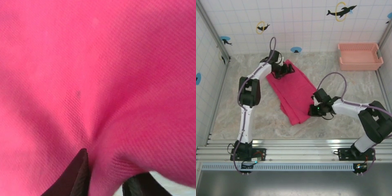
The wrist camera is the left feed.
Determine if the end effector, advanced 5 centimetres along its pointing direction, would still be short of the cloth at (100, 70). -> no
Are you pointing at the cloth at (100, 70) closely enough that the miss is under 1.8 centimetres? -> no
